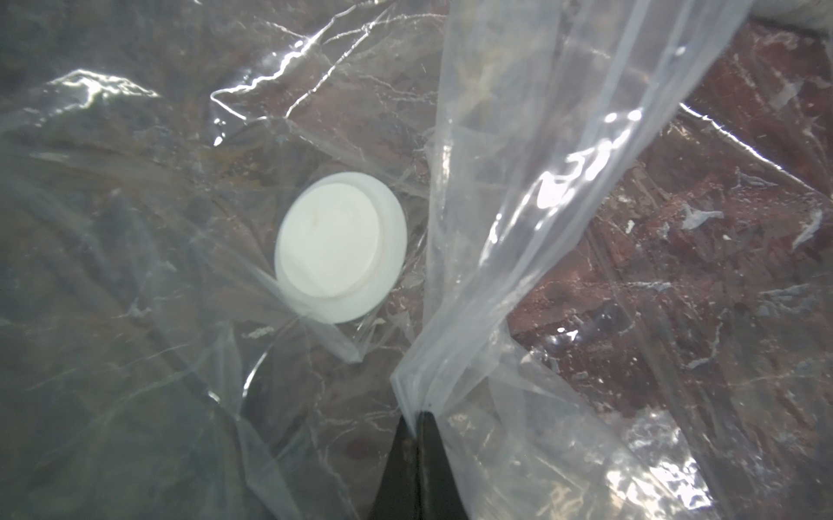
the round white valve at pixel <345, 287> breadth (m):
0.063
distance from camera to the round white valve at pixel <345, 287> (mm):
138
